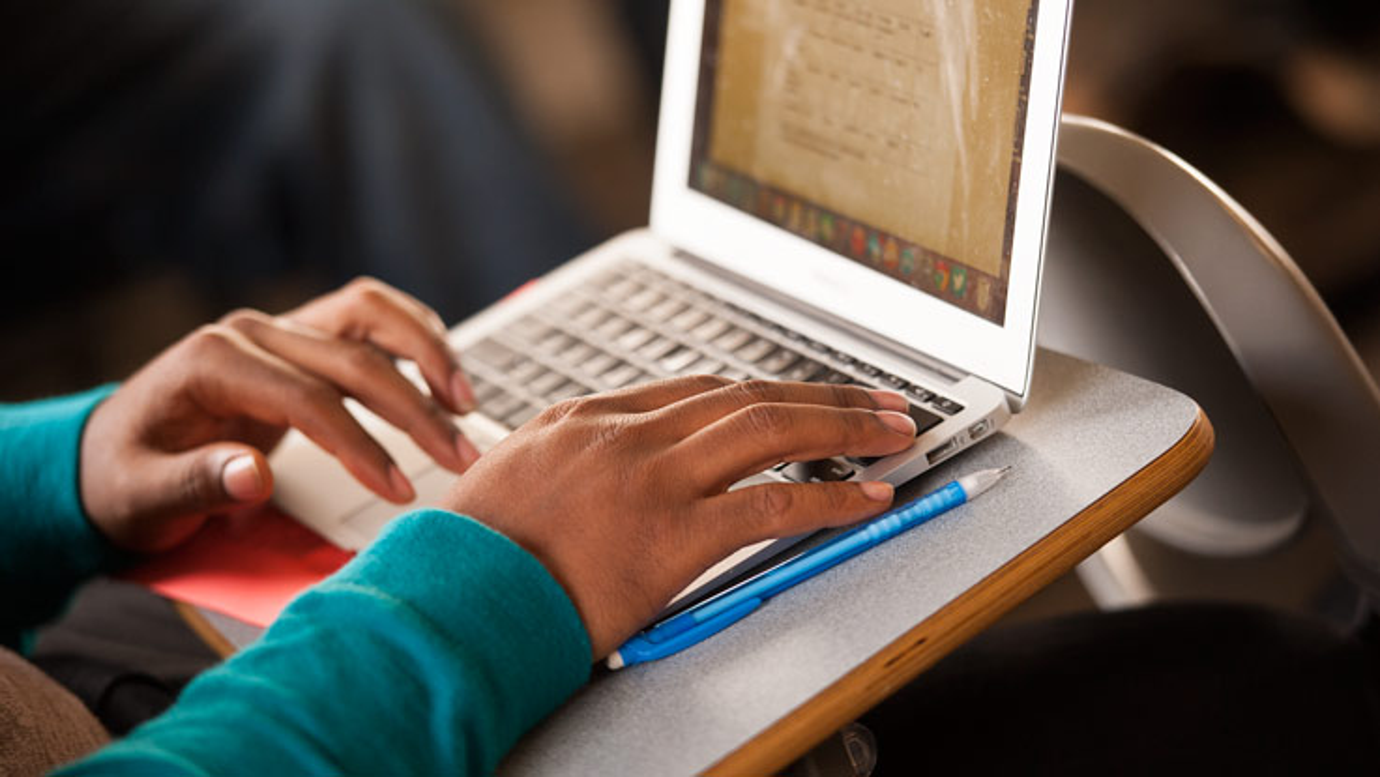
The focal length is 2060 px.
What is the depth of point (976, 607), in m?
0.606
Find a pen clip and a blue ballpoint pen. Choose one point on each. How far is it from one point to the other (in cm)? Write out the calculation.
Pen clip: at (708, 626), depth ≈ 61.9 cm
Blue ballpoint pen: at (794, 571), depth ≈ 62.9 cm
Gap in the image plane ≈ 3.1 cm
Depth gap = 62.9 - 61.9 = 1.0 cm
Total distance = sqrt(gap in the image plane^2 + depth gap^2) = sqrt(3.1^2 + 1.0^2) = 3.3 cm
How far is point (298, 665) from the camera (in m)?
0.580
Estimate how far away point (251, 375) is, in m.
0.739
